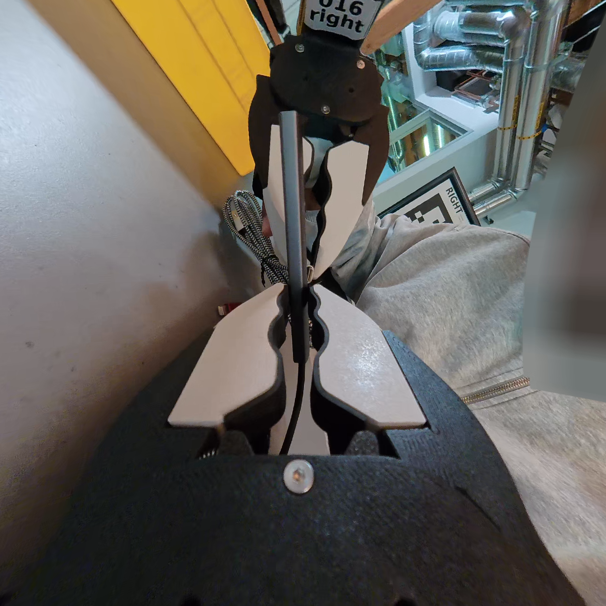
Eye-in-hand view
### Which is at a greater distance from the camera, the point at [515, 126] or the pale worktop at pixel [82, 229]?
The point at [515, 126] is more distant.

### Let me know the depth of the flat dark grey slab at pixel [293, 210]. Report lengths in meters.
The camera is 0.117 m from the flat dark grey slab at pixel [293, 210].

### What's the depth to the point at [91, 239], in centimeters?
I'd say 11.0 cm.

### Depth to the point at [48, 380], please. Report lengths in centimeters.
Depth: 7.8 cm.

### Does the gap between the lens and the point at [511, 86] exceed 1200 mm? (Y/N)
Y

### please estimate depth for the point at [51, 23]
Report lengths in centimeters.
About 14.5 cm.

